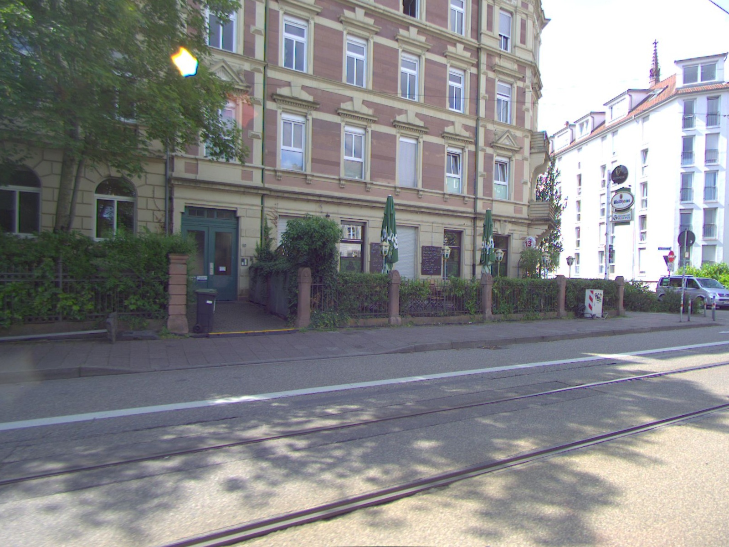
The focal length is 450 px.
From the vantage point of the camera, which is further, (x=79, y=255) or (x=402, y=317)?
(x=402, y=317)

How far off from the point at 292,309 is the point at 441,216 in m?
10.9

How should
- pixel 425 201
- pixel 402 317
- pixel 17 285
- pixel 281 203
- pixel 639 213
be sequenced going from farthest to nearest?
1. pixel 639 213
2. pixel 425 201
3. pixel 281 203
4. pixel 402 317
5. pixel 17 285

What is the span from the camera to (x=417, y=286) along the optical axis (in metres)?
12.9

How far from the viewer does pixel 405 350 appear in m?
9.31

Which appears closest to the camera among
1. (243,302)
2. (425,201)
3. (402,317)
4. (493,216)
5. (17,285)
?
(17,285)

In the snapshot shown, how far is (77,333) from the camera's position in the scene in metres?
9.15

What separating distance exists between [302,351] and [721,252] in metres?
37.0

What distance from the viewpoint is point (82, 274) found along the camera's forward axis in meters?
9.29

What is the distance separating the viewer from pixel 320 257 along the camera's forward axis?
38.4 ft

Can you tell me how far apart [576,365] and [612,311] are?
1149 cm

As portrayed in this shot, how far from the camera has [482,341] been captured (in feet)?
34.8

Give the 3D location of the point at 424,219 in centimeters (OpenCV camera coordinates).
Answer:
(272, -235, 2013)

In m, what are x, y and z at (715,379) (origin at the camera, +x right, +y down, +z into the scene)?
(5.26, 1.52, 6.47)

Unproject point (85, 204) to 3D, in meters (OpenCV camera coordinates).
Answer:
(-8.56, -2.04, 14.26)

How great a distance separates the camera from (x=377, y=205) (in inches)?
746

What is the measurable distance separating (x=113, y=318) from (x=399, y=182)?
13213 mm

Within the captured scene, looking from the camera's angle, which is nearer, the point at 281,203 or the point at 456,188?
the point at 281,203

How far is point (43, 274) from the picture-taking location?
884 cm

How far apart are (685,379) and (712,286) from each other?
84.8 feet

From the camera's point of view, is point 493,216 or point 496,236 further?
point 496,236

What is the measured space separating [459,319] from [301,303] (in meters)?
5.14

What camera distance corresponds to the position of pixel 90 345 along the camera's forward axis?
8383mm
